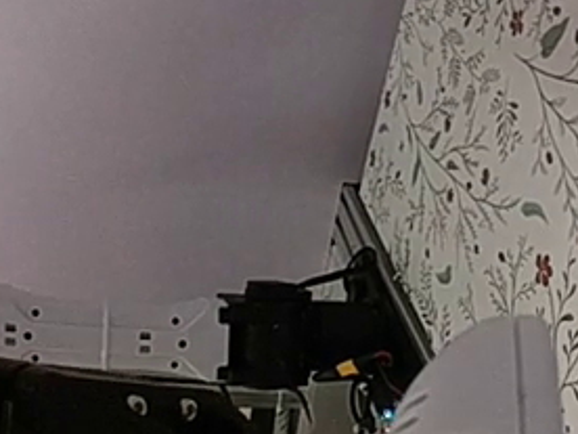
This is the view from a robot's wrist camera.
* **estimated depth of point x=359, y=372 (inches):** 23.4
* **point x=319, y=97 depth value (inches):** 29.6
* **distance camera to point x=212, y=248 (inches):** 32.5
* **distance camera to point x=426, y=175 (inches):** 22.4
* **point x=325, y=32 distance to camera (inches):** 28.2
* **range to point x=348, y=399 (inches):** 27.7
